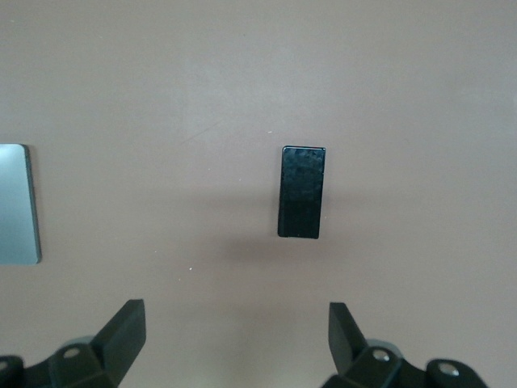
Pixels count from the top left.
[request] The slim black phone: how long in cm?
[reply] 15.4 cm
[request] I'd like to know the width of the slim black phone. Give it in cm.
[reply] 7.3 cm
